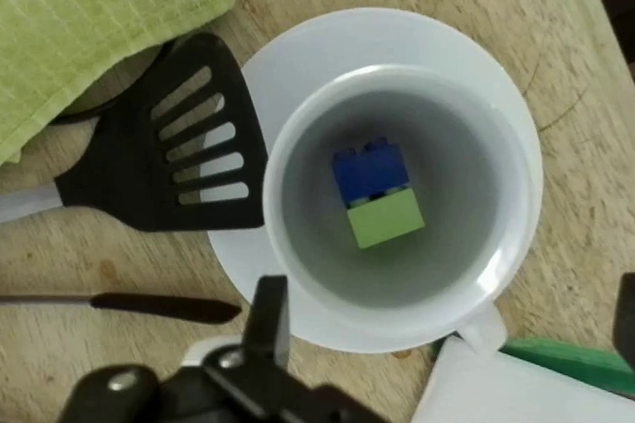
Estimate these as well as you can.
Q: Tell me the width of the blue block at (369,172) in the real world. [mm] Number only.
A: 22
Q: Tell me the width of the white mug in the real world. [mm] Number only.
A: 95
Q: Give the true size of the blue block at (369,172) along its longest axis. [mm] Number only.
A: 32
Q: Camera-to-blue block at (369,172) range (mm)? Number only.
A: 284
